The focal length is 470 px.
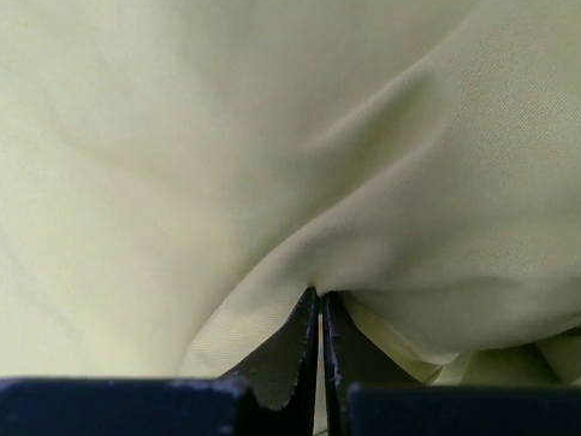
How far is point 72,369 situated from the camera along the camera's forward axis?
0.246 metres

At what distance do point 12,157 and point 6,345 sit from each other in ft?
0.360

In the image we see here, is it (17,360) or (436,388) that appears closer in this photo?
(436,388)

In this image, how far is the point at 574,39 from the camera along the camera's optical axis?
11.0 centimetres

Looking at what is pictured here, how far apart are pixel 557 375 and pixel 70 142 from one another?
0.200m

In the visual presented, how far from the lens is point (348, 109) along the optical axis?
5.59 inches

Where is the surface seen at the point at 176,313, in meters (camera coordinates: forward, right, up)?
(0.208, -0.049, -0.042)

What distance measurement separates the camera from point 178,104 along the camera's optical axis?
0.569 feet

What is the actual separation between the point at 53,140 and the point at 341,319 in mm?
148

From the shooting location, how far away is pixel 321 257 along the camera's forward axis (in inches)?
5.51

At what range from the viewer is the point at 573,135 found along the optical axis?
0.112 m

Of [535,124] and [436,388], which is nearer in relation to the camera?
[436,388]

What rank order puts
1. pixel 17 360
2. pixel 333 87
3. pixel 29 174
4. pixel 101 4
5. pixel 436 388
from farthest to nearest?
pixel 17 360 → pixel 29 174 → pixel 101 4 → pixel 333 87 → pixel 436 388

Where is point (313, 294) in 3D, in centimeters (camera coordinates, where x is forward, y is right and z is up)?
(13.7, 0.7, -2.2)

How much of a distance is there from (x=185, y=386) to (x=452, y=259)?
110 mm

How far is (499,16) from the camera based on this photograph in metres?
0.114

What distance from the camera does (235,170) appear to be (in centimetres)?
16.4

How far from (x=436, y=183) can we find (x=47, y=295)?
19.4cm

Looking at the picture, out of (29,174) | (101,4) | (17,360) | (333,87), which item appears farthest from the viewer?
(17,360)

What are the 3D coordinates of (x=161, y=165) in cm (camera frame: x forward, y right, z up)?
(18.5, -4.9, 2.0)

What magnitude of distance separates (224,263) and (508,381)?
0.354 feet

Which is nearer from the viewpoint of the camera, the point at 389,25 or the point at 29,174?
the point at 389,25

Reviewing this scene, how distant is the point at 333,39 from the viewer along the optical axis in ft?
0.463
